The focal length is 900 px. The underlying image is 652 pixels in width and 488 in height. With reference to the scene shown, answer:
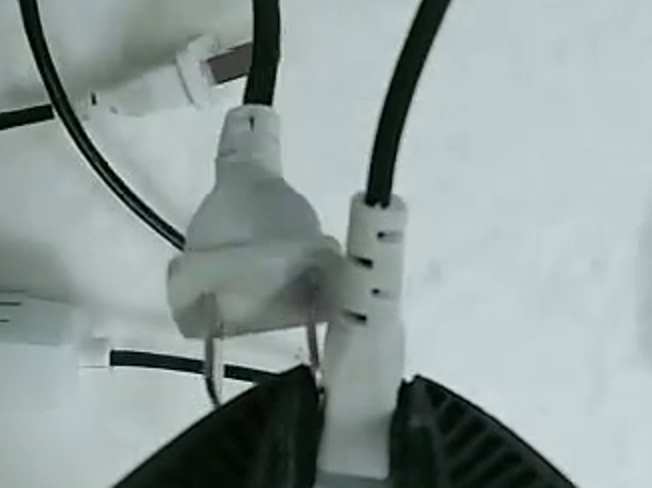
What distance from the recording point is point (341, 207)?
22.8 cm

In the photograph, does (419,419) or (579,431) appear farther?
(579,431)

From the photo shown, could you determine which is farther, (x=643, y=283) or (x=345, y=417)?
(x=643, y=283)

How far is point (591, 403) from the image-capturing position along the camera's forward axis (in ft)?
0.79

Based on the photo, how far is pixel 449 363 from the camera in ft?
0.78

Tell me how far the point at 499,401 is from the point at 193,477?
0.14 meters

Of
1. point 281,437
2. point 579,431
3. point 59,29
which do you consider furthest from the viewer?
point 579,431

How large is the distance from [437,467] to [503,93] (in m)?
0.13

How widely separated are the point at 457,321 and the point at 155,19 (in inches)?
4.14

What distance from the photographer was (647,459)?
24.5 cm

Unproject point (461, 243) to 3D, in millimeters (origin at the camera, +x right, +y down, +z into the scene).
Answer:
(35, 0, 230)

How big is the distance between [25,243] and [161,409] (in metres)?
0.06

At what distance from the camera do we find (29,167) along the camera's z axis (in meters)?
0.23

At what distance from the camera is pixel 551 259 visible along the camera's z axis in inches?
9.09

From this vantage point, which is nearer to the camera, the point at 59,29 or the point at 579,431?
the point at 59,29

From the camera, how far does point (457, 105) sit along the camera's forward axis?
0.22 metres

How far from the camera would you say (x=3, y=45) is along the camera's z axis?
0.22 m

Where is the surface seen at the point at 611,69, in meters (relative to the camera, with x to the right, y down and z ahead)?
(0.070, -0.043, 0.218)

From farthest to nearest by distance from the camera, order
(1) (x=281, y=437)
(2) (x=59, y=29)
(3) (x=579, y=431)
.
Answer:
(3) (x=579, y=431), (2) (x=59, y=29), (1) (x=281, y=437)

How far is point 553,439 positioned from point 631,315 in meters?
0.04

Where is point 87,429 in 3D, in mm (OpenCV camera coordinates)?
(-63, 49, 244)

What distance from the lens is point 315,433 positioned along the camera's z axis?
13.4cm
